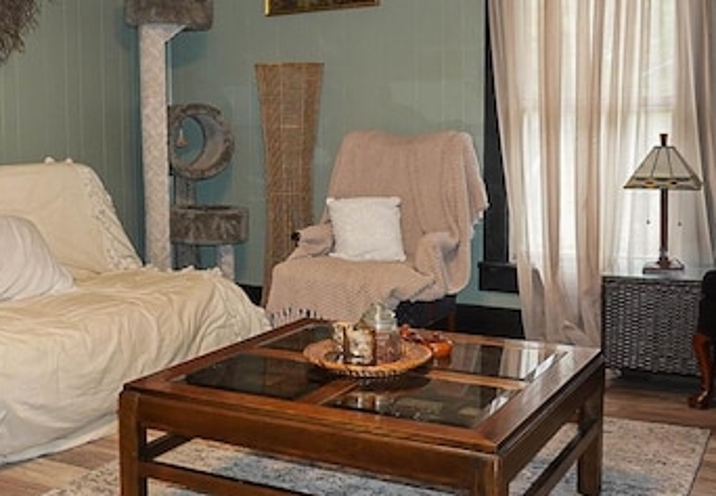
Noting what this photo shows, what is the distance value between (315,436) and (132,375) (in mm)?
1386

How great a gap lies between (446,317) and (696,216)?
3.79ft

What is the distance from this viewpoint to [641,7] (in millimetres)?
4207

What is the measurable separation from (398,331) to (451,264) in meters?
1.63

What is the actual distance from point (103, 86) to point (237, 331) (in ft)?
5.73

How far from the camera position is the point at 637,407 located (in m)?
3.73

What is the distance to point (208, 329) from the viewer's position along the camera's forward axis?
12.2 ft

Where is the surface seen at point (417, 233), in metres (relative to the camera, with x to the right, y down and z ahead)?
(0.27, -0.07, 4.43)

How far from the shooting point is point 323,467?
3028mm

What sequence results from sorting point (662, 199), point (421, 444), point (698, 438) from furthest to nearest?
point (662, 199), point (698, 438), point (421, 444)

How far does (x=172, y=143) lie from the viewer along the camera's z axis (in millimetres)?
4938

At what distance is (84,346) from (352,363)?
108 cm

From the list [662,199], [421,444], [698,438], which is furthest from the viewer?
[662,199]

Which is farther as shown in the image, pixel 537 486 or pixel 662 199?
pixel 662 199

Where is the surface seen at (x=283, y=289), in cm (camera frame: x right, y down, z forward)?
(-32, 18, 412)

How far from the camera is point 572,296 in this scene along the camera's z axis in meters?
4.52

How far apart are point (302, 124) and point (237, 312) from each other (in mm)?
1452

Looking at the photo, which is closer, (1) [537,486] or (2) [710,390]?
(1) [537,486]

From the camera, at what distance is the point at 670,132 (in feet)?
13.9

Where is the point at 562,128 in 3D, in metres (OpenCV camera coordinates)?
(0.93, -0.55, 4.45)

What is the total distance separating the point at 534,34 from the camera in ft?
14.6

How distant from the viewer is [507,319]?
186 inches

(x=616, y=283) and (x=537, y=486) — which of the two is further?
(x=616, y=283)
